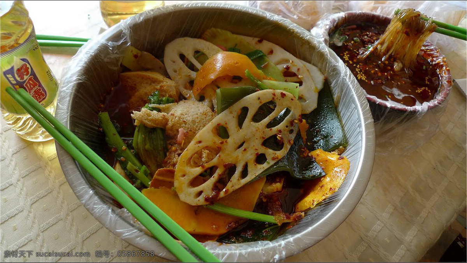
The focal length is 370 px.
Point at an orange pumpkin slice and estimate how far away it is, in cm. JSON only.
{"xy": [202, 214], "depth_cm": 28.7}
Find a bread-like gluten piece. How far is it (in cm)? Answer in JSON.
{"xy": [147, 86], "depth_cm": 34.4}
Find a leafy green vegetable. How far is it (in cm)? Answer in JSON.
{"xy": [151, 138], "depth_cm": 31.4}
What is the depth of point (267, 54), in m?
0.375
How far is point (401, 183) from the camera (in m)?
0.363
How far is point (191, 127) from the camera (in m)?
0.310
